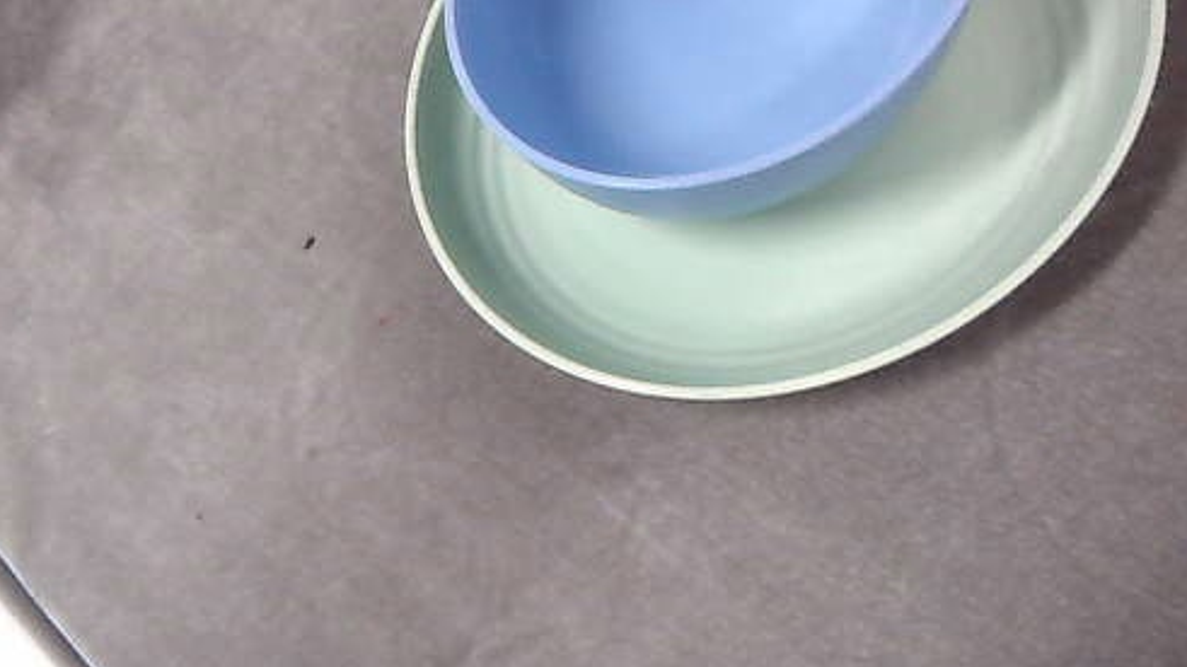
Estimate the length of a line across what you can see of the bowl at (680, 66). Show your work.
Real span: about 11.7 cm
Edges: (455, 68), (934, 68)
Span in the image = 934 - 455 = 479 px
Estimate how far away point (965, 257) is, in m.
0.28
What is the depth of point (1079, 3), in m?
0.28
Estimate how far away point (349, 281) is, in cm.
35.8
